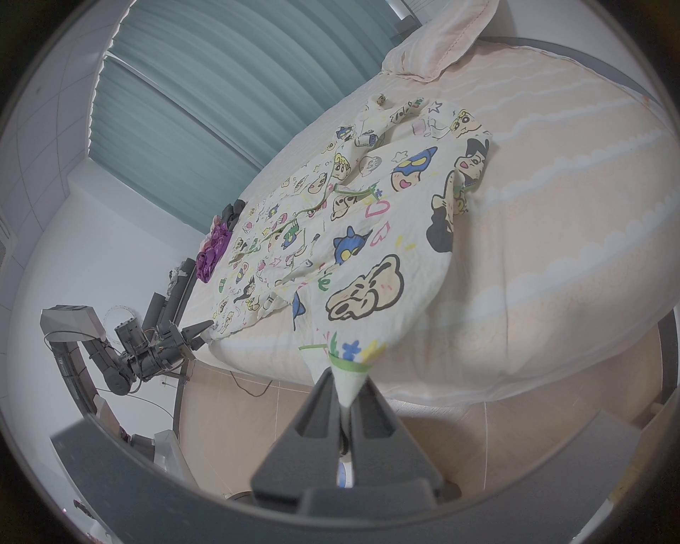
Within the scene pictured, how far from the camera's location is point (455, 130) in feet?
0.470

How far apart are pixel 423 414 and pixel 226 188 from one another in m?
2.434

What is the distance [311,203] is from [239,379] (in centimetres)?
120.9

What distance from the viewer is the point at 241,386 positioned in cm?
92.9

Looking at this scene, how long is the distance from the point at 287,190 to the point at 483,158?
0.434 metres

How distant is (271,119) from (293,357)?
1.816 meters

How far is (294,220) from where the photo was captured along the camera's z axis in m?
0.315

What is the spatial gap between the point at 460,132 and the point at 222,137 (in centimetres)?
203.4

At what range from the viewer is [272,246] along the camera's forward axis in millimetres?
330

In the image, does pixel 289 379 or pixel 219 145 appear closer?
pixel 289 379

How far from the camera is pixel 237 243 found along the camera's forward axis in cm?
51.5

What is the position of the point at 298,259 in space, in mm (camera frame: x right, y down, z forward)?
(-50, -15, 222)

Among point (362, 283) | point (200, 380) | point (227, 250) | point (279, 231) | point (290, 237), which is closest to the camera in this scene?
point (362, 283)

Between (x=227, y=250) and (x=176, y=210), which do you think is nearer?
(x=227, y=250)

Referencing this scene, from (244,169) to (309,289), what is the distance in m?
2.020

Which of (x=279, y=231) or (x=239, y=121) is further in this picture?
(x=239, y=121)

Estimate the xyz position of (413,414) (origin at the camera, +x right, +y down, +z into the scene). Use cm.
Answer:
(20.1, 38.4, 39.8)

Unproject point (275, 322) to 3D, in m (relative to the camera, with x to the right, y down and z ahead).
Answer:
(-0.081, 0.064, 0.220)

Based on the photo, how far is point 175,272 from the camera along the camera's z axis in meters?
2.037

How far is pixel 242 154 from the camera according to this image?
4.796 ft

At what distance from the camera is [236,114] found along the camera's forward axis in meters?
1.150

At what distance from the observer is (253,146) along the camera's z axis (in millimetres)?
1411

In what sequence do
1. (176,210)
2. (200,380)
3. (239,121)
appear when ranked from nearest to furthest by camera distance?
1. (239,121)
2. (200,380)
3. (176,210)
